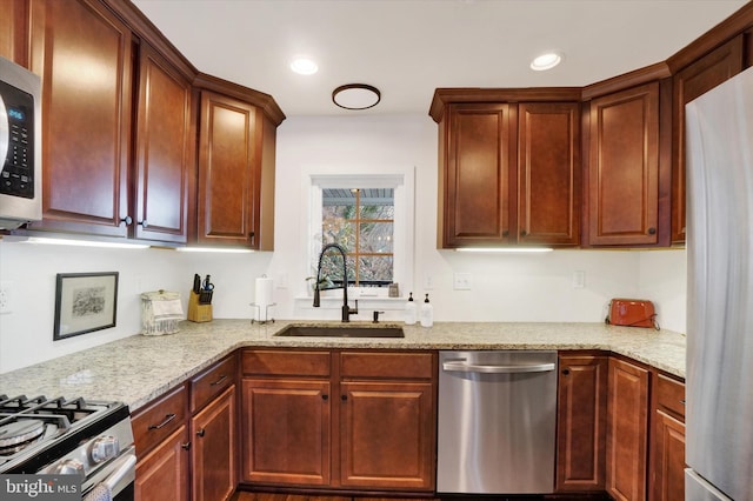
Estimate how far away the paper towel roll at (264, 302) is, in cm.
225.8
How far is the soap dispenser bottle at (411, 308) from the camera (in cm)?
230.7
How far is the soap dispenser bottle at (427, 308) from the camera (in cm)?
224.2
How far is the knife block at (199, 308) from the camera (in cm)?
231.1
